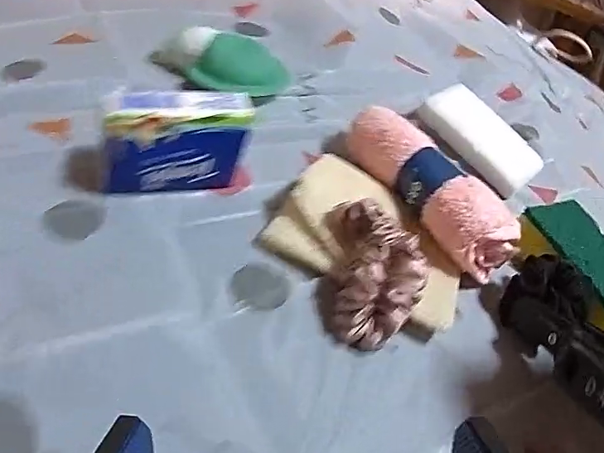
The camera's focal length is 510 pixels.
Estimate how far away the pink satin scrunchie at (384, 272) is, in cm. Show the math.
True size ≈ 6.7 cm
Edges: (378, 347), (380, 206)
Size in pixels = √((380 - 378)² + (347 - 206)²) = 141 px
Distance from the camera = focal length × true size / size in pixels = 510 × 6.7 / 141 = 24.2 cm
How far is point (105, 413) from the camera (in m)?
0.177
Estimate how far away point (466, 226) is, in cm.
25.4
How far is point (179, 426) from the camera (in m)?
0.183
